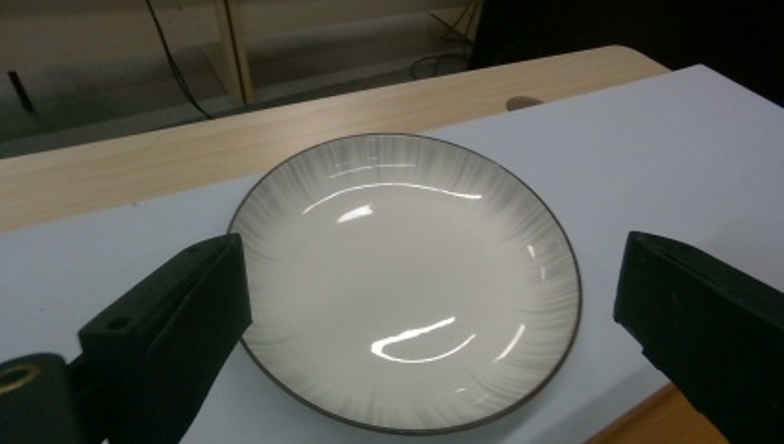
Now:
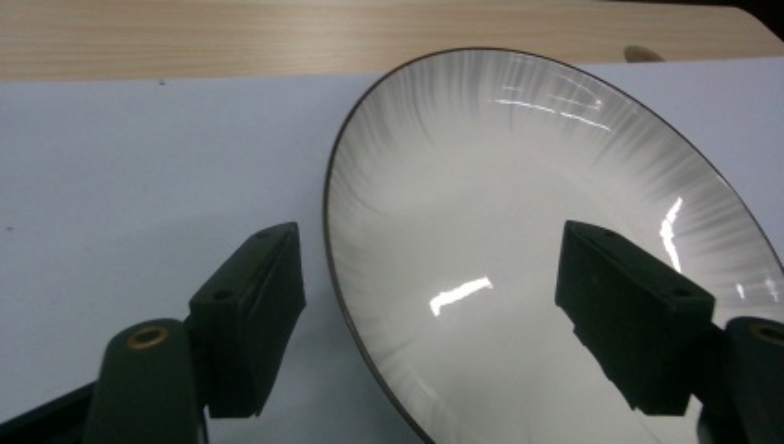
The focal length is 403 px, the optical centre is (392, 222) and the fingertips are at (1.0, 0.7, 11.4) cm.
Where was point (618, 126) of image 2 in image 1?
[459, 167]
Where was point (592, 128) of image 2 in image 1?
[442, 170]
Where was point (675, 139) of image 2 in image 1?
[497, 169]
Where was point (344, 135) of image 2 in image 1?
[239, 216]
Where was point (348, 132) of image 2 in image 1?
[242, 213]
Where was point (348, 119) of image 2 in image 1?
[241, 205]
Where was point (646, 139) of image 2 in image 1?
[478, 173]
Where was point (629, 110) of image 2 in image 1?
[461, 155]
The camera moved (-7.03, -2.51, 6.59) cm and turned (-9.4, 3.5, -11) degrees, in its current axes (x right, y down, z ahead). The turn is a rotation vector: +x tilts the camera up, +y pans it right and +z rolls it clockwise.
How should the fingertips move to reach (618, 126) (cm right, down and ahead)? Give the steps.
Same point in image 1: (459, 167)
Lens distortion: small
Without the rotation = (459, 167) rotated by (9.4, -3.5, 11) degrees = (452, 111)
Parallax in x = 452 − 618 = -166 px
Pixels from centre = 452 − 392 = 60 px
Depth = (focal length × move right − pixels from centre × move ahead) / parallax = (403 × (-7.03) − 60 × 6.59) / (-166) = (-2833.09 − 395.4) / (-166) = -3228.49 / (-166) = 19.4 cm
Right of the camera = (x − centre x) × depth / focal length = (618 − 392) × 19.4 / 403 = 10.9 cm
Down from the camera = (y − centre y) × depth / focal length = (126 − 222) × 19.4 / 403 = -4.6 cm
From the fingertips = (right, down, depth) − fingertips = (10.9, -4.6, 19.4) − (1.0, 0.7, 11.4) = (9.9, -5.3, 8.0) cm
Between the fingers? no
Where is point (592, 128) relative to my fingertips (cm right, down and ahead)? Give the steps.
Same point in image 1: (442, 170)
Lens distortion: small
Without the rotation = (442, 170) rotated by (9.4, -3.5, 11) degrees = (434, 110)
Parallax in x = 434 − 592 = -158 px
Pixels from centre = 434 − 392 = 42 px
Depth = (focal length × move right − pixels from centre × move ahead) / parallax = (403 × (-7.03) − 42 × 6.59) / (-158) = (-2833.09 − 276.78) / (-158) = -3109.87 / (-158) = 19.7 cm
Right of the camera = (x − centre x) × depth / focal length = (592 − 392) × 19.7 / 403 = 9.8 cm
Down from the camera = (y − centre y) × depth / focal length = (128 − 222) × 19.7 / 403 = -4.6 cm
From the fingertips = (right, down, depth) − fingertips = (9.8, -4.6, 19.7) − (1.0, 0.7, 11.4) = (8.8, -5.3, 8.3) cm
Between the fingers? no
